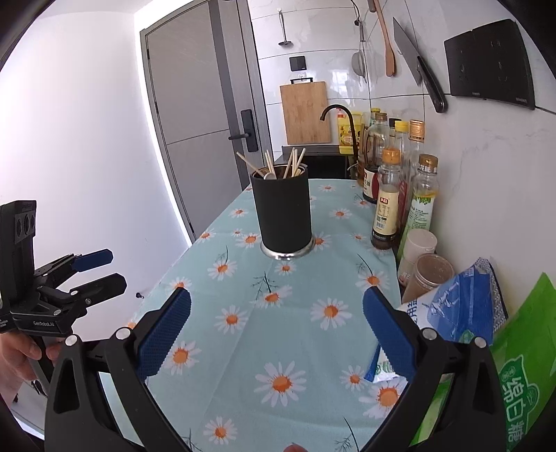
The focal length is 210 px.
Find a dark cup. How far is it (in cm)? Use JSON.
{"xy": [282, 204], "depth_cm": 37.3}
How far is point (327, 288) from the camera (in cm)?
34.6
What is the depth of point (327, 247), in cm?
44.0
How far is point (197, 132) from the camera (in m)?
1.33
